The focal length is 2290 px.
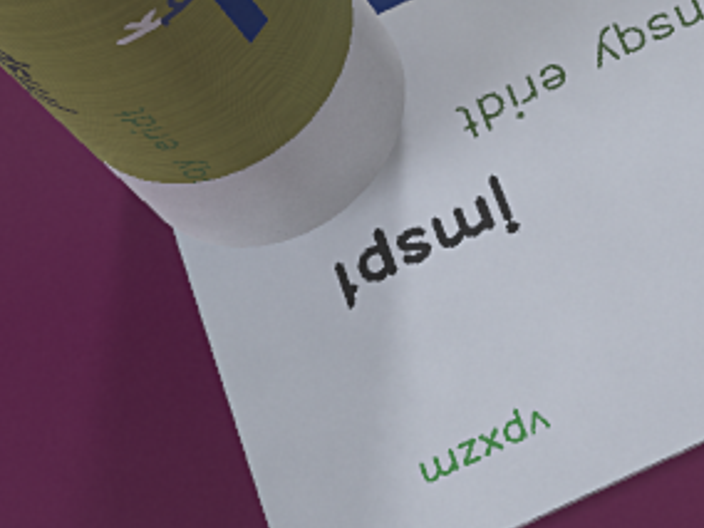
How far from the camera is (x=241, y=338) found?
575 millimetres

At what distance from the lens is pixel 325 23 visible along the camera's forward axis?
53.6 cm

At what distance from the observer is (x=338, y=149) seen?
0.560 m

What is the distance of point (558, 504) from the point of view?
0.530 m

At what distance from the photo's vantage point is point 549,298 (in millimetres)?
551
